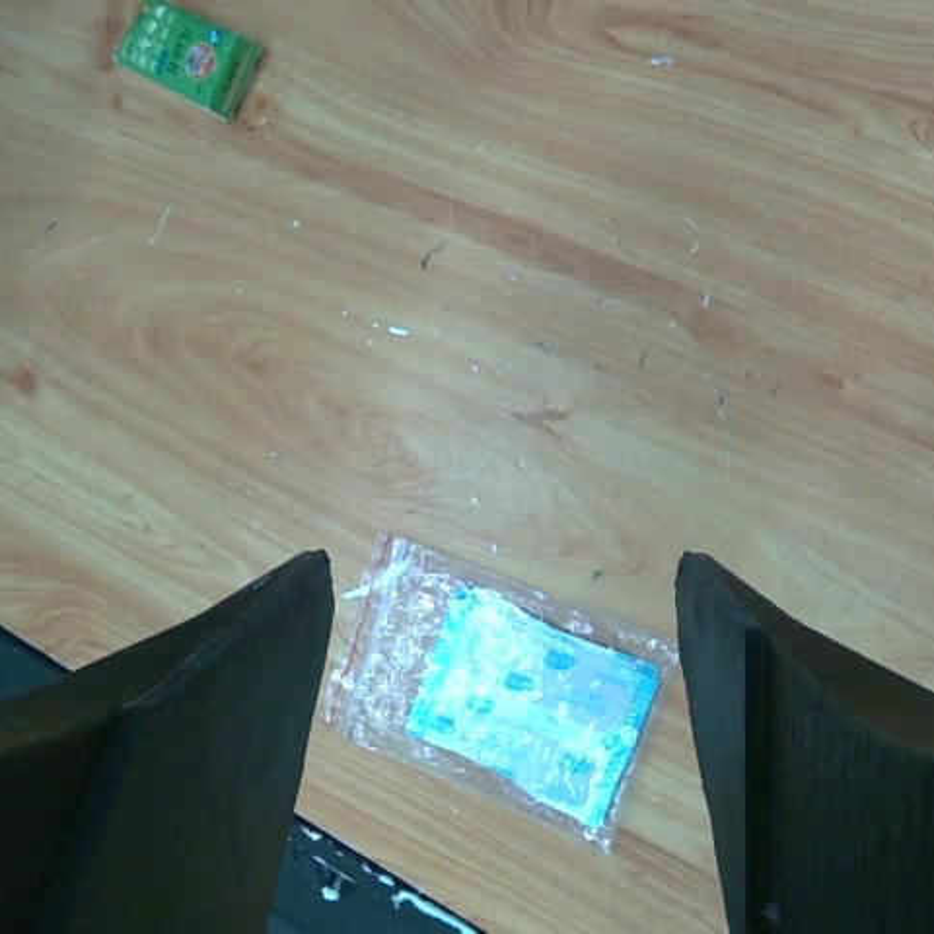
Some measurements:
Q1. How far is the plastic bag at <493, 685> in front of your fingers, counting only the direction they point, in cm? Reply in plain English.
A1. About 6.8 cm.

Q2. Looking at the gripper, is the green box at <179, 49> off to its left or its right? Reply in plain English.
A2. I'd say left.

Q3. Where's the plastic bag at <493, 685> relative to the claw, left or right? Reply in plain English.
A3. Should be left.

Q4. Robot, how far forward along the tool axis is the green box from your fingertips, in cm? Reply in plain English.
A4. 29.0 cm.

